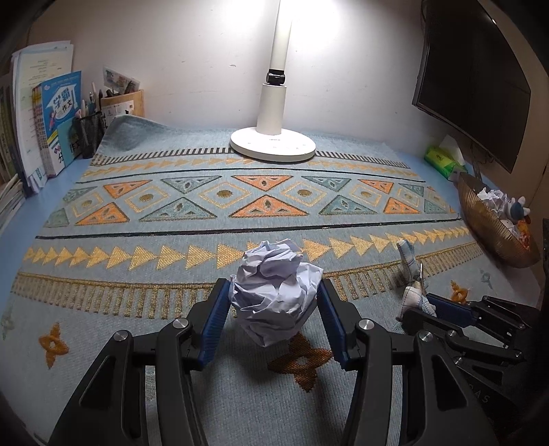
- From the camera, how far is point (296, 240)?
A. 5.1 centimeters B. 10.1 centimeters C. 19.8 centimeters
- C.
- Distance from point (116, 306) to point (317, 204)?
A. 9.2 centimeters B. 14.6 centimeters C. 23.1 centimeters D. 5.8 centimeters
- C.
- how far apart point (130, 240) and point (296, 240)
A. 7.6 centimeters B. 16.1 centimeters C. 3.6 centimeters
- B.
